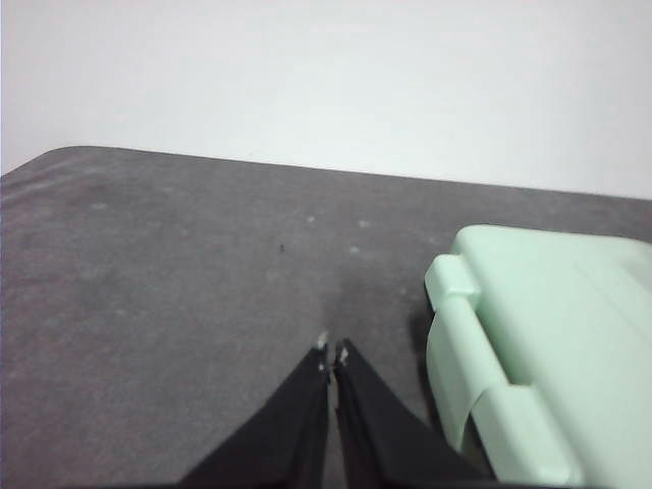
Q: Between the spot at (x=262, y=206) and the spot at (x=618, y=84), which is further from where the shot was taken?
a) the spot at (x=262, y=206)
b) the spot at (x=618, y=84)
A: b
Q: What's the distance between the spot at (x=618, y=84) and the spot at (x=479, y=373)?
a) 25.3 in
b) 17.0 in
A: a
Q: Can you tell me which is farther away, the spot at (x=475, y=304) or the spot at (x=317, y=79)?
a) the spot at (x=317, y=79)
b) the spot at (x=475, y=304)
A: a
